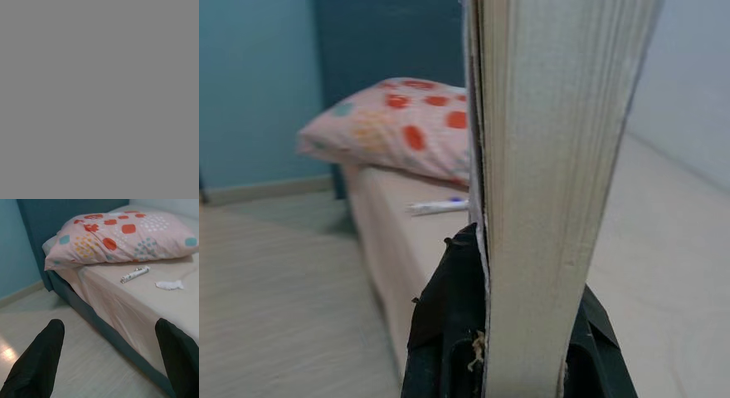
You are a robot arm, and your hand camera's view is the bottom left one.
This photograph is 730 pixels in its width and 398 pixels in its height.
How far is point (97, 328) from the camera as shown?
1.06 metres

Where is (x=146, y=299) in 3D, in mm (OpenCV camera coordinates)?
(167, 4, 606)

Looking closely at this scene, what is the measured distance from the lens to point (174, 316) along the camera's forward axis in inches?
21.50

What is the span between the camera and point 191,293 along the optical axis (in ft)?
2.02

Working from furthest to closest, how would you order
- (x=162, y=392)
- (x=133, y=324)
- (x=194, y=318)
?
1. (x=162, y=392)
2. (x=133, y=324)
3. (x=194, y=318)

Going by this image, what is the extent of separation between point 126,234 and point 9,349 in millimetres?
928

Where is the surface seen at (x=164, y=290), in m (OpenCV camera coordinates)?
(0.241, -0.028, 0.628)

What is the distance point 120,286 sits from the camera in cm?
68.1

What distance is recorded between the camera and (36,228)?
3.362 feet

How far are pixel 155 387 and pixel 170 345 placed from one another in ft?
2.91

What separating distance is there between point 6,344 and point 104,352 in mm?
610

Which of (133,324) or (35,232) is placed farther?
(35,232)

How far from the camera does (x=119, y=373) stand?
2.883ft

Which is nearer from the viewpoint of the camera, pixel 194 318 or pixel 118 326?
pixel 194 318

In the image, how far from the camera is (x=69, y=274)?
0.93m

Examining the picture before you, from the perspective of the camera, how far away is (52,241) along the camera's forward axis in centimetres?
104.1

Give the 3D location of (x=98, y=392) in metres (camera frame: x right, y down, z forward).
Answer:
(-0.003, 0.450, 0.812)

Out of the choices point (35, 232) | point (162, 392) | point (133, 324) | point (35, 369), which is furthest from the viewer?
point (35, 232)

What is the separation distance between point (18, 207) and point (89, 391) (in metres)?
1.08

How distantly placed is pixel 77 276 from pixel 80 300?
0.16 m

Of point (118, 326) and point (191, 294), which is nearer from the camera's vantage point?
point (191, 294)

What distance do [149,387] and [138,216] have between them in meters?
0.82

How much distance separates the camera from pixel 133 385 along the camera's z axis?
32.98 inches
